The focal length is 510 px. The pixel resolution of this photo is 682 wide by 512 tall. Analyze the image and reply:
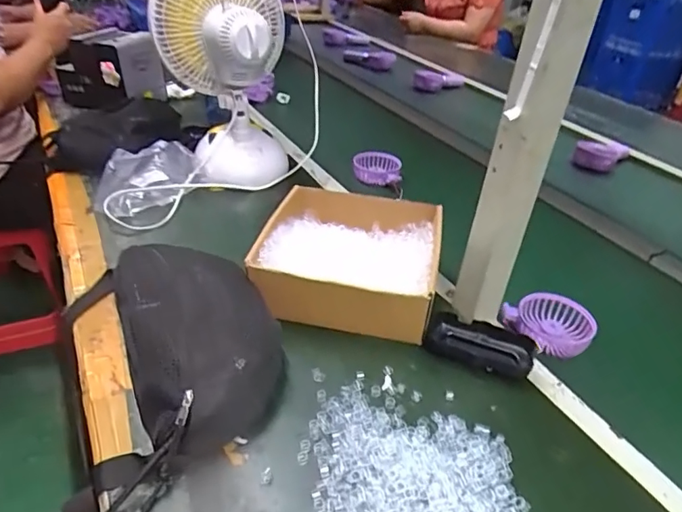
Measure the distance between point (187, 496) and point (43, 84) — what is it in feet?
3.552

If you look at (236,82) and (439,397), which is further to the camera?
(236,82)

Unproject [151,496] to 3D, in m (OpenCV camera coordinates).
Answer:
(-0.149, 0.190, 0.401)

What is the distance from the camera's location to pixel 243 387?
1.504ft

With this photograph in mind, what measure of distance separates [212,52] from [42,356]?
0.957 m

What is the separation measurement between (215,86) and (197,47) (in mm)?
66

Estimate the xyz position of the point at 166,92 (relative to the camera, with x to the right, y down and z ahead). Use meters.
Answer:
(-0.372, -0.347, 1.093)

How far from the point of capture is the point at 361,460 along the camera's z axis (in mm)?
425

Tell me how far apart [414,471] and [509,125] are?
0.322 metres

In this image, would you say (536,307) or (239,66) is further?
(239,66)

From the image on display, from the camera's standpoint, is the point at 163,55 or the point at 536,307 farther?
the point at 163,55

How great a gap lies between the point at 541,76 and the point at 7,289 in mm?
1606

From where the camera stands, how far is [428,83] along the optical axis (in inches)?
60.39

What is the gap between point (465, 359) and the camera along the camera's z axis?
52.8cm

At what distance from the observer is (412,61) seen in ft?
5.445

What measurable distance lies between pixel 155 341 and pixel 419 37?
79.46 inches

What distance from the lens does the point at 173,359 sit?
0.448m

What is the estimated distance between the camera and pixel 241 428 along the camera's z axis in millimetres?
447

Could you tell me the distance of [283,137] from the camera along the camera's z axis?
39.19 inches

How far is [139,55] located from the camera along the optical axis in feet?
3.456

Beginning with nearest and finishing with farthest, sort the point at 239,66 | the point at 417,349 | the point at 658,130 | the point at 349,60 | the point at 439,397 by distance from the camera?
the point at 439,397, the point at 417,349, the point at 239,66, the point at 658,130, the point at 349,60

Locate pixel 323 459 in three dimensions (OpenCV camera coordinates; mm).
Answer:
(-15, 173, 431)

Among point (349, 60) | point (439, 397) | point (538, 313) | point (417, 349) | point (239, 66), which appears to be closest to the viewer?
point (439, 397)
